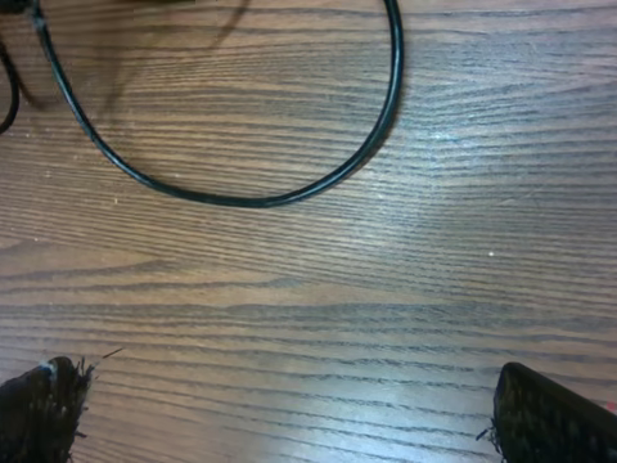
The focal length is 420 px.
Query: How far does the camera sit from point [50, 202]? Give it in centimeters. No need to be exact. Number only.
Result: 25
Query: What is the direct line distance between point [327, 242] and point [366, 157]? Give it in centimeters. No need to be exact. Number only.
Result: 4
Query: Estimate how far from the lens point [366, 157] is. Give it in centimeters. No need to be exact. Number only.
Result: 19
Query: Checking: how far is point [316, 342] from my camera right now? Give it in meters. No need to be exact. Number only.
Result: 0.20
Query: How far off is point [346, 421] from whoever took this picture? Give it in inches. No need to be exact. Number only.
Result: 8
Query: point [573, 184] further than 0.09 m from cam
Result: yes
